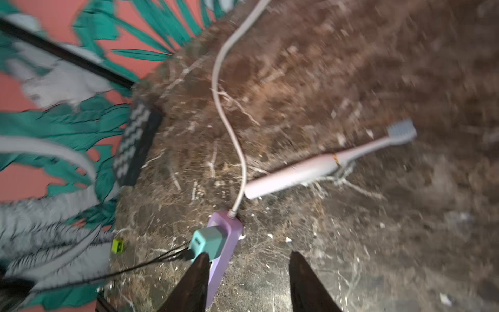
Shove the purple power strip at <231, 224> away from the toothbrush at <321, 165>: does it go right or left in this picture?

Left

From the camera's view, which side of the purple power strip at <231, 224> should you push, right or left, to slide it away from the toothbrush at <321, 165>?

Right

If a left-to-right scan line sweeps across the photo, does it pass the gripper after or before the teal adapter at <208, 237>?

After

